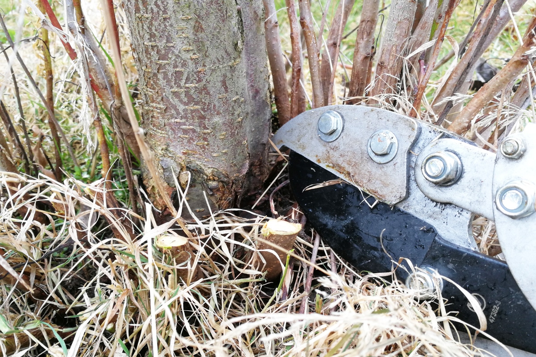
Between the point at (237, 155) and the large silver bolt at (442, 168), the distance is 101 mm.
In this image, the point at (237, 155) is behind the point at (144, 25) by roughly 37 mm.
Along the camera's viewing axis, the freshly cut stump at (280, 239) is 224 mm out.
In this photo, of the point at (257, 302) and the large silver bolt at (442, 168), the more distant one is the point at (257, 302).
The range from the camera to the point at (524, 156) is 201 mm.
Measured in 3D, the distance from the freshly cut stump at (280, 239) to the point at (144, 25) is 111 mm.
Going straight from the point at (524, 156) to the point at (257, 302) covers 141 mm.
